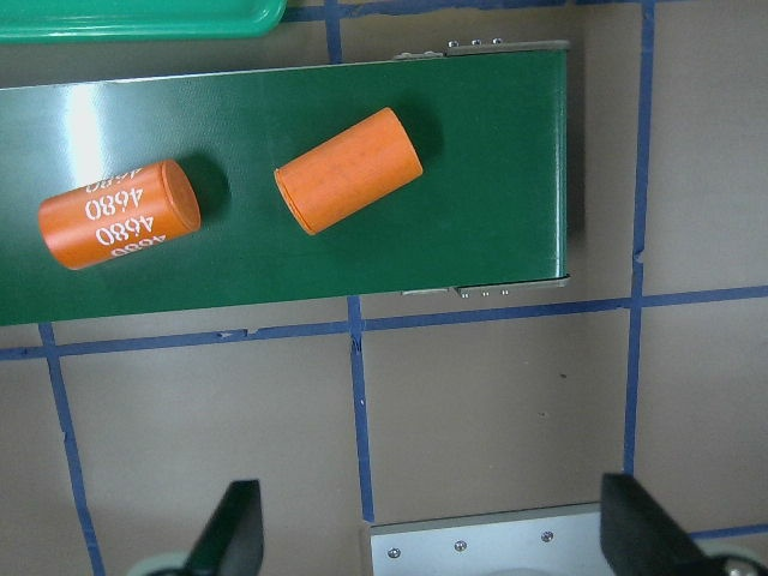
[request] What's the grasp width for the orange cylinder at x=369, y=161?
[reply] 4.4 centimeters
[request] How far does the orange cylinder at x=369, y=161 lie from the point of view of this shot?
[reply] 33.2 centimeters
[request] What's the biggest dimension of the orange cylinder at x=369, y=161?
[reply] 8.2 centimeters
